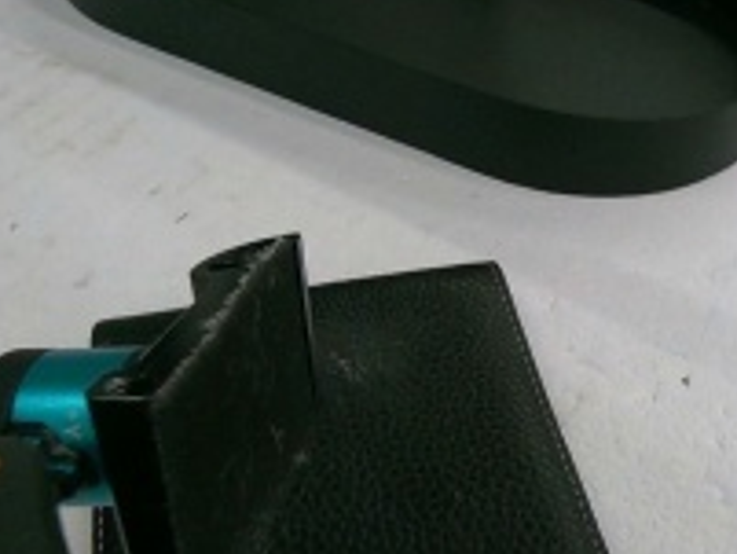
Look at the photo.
Input: how far away is the surface at (64, 240) from the wallet seen at (430, 493)
No need to be exact.
Output: 5 in.
Input: The surface at (31, 262) — depth? No need to be exact.
Output: 9 in.
Input: Please report the distance between the lens and the wallet seen at (430, 493). No need to be exact.
Output: 7 in.
Input: Checking: how far is the surface at (93, 148) from the surface at (258, 49)? No need to be exact.
Output: 2 in.
Input: i need the depth for the surface at (93, 148)
No need to be exact.
Output: 11 in.
Input: In this picture, how far from the camera is the surface at (218, 20)? No need to be exact.
Output: 11 in.
Input: Could you work out the distance between the surface at (218, 20) and the surface at (273, 478)? No need to be exact.
Output: 8 in.
